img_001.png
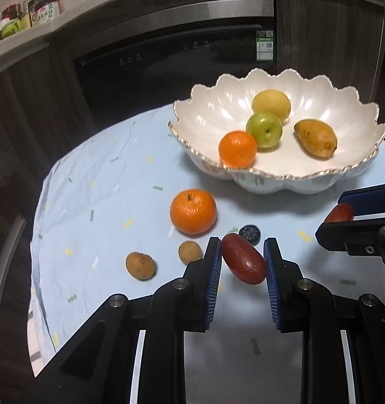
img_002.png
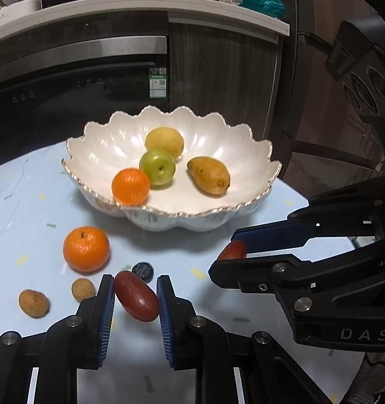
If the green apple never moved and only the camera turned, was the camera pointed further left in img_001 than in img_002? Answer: Yes
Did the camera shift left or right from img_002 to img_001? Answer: Left
